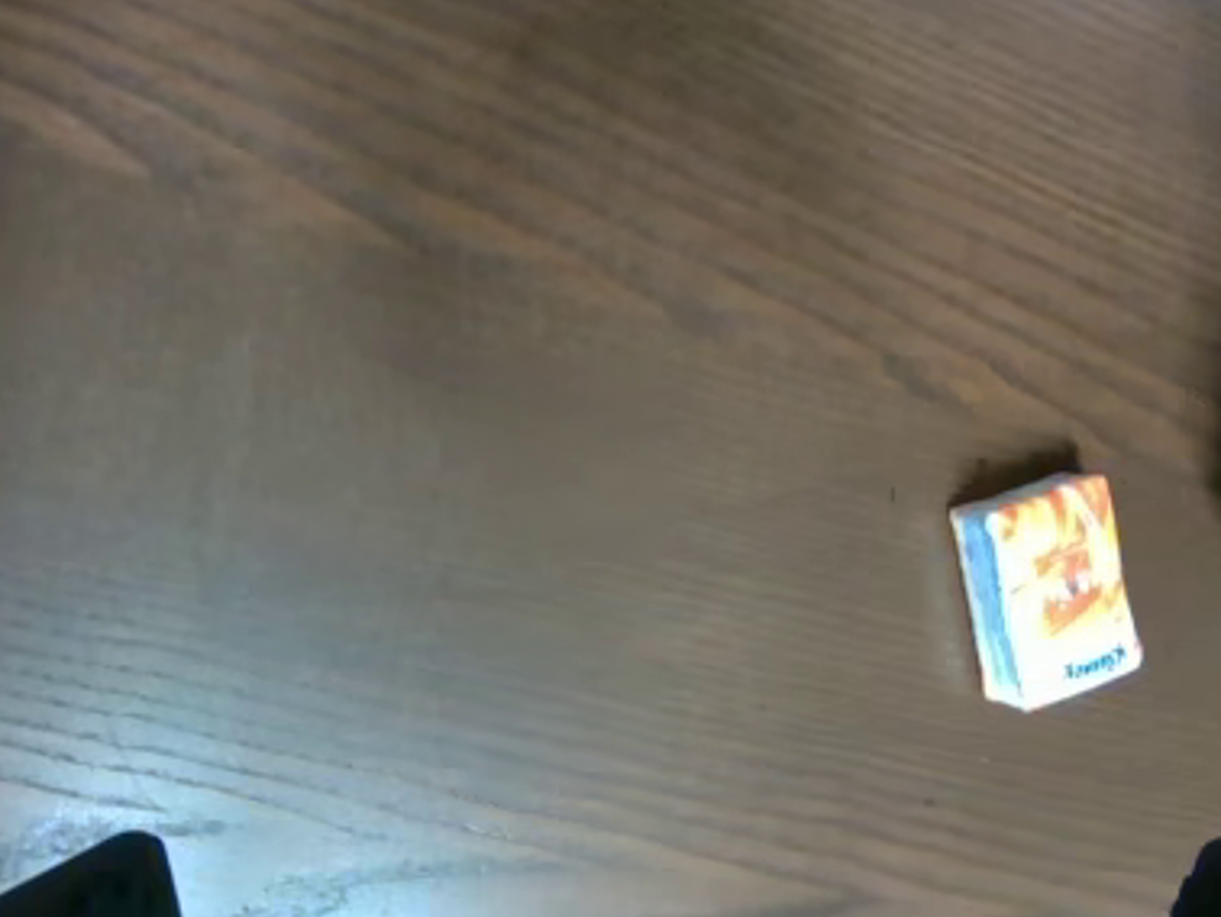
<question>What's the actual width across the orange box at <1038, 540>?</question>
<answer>5.4 cm</answer>
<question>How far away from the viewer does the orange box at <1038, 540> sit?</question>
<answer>36.2 cm</answer>
